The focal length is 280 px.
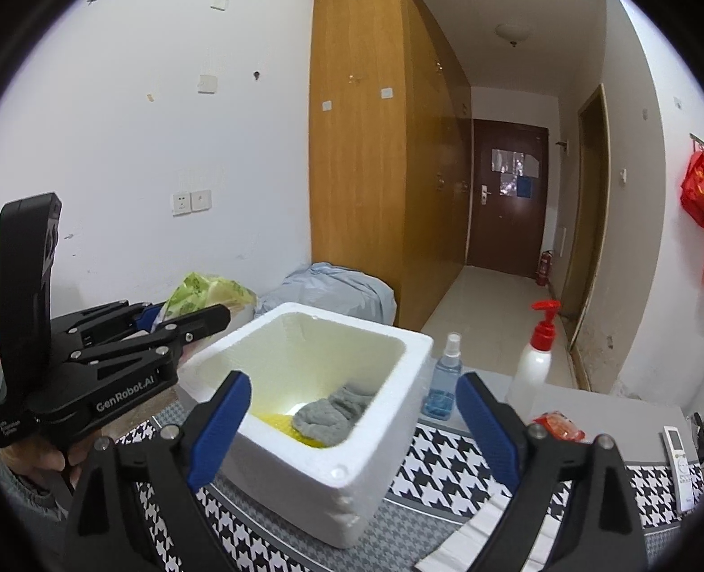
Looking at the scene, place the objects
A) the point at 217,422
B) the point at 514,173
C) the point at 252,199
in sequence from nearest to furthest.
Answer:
1. the point at 217,422
2. the point at 252,199
3. the point at 514,173

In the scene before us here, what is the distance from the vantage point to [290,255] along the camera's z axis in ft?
4.811

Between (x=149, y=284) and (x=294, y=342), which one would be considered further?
(x=149, y=284)

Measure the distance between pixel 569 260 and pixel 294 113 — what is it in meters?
2.521

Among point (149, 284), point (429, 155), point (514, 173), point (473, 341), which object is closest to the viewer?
point (149, 284)

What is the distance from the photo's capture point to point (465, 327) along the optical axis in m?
1.978

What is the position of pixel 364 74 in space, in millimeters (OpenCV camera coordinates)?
(60, -1064, 1085)

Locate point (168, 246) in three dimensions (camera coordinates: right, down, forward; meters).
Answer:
(-0.681, -0.156, 0.851)

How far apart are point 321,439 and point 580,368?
6.009 ft

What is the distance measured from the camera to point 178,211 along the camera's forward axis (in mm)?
860

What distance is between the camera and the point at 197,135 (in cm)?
83.4

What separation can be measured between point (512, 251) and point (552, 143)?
5.077 ft

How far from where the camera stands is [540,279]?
9.069 feet

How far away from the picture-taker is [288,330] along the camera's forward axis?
11.57 inches

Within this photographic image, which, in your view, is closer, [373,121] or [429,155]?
[373,121]

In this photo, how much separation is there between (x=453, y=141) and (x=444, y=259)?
1.036 meters

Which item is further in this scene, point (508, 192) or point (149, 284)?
point (508, 192)

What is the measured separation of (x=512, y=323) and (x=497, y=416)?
91.16 inches

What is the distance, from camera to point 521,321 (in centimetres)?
201.5

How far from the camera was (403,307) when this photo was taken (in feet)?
4.893

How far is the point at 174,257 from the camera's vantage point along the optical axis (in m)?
0.884

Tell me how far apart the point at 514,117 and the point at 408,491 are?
3783 millimetres

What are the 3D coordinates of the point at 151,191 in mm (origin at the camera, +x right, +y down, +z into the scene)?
(-706, -342, 740)
